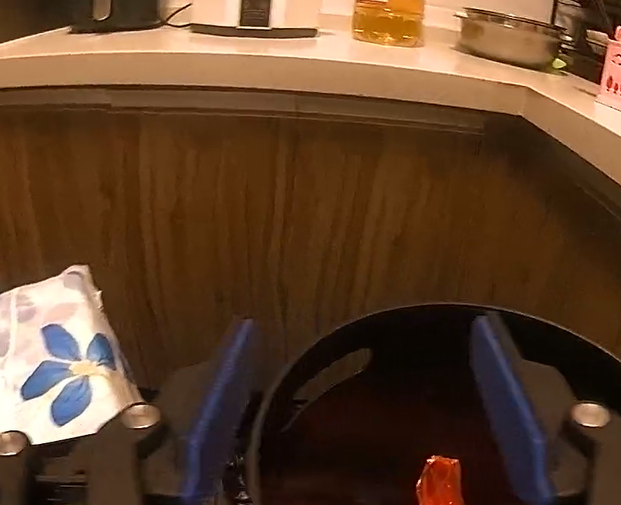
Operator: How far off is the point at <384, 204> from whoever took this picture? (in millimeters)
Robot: Approximately 732 mm.
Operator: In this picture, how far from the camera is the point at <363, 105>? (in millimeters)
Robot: Approximately 650 mm.
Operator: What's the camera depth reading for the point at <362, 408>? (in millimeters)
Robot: Approximately 301 mm.
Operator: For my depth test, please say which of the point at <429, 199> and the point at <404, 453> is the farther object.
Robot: The point at <429, 199>.
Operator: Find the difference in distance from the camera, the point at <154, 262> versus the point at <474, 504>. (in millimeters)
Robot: Approximately 440 mm.
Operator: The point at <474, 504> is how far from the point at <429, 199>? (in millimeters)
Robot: Approximately 500 mm.
